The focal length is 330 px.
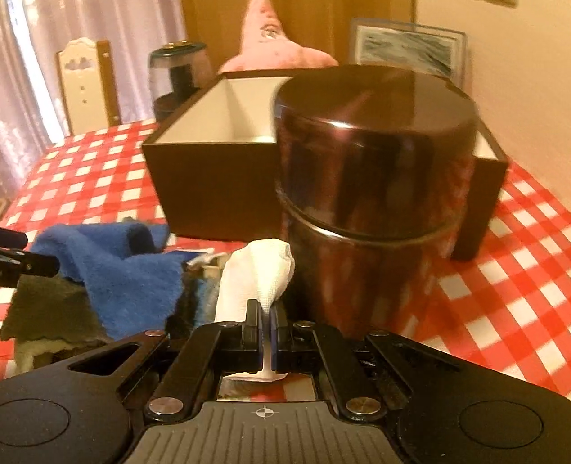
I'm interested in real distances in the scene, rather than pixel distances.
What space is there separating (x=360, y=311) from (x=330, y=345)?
11.3 cm

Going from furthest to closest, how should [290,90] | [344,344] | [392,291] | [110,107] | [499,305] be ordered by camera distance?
[110,107] → [499,305] → [392,291] → [290,90] → [344,344]

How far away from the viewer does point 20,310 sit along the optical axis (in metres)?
0.214

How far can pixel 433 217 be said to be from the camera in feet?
0.482

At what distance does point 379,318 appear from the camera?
0.194 meters

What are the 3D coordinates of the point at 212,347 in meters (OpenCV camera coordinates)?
(-0.018, 0.029, 0.081)

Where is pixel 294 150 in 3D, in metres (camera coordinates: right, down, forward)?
(0.004, -0.036, 0.149)

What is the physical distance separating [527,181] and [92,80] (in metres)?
1.184

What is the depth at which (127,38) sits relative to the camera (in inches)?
47.70

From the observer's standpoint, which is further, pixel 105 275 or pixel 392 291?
pixel 105 275

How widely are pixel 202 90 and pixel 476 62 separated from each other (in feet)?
1.608

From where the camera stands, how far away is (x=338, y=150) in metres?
0.132

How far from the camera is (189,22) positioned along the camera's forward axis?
551 mm

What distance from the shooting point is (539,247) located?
31.9 cm

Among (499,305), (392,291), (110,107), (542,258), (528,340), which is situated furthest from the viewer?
(110,107)

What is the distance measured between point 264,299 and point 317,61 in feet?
1.798

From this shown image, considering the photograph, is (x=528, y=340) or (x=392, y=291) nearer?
(x=392, y=291)

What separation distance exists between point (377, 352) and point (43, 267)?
0.268 meters

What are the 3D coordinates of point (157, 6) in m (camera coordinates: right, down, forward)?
(-0.531, -0.964, 1.122)

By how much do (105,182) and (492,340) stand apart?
55.3cm

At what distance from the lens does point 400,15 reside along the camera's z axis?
620mm

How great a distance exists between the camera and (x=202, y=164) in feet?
0.982

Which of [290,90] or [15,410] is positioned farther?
[290,90]
